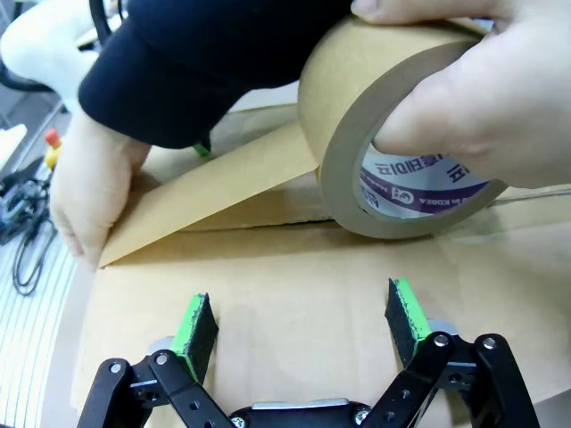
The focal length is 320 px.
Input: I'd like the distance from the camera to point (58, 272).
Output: 0.419 meters
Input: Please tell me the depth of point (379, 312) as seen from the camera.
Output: 0.149 meters
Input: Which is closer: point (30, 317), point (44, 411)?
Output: point (44, 411)
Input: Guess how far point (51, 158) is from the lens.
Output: 0.500 meters
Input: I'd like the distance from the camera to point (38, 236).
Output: 0.463 meters
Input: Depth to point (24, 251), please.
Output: 0.450 meters
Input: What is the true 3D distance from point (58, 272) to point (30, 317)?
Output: 0.090 meters
